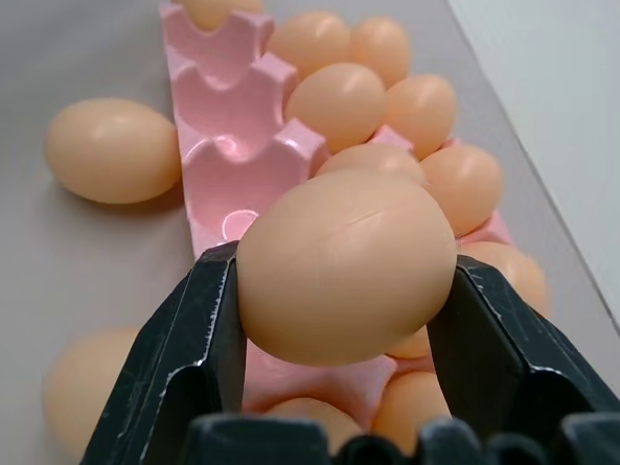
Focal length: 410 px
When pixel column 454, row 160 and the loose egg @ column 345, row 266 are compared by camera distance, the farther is pixel column 454, row 160.
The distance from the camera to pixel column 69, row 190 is 6 inches.
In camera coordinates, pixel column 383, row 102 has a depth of 7 inches.
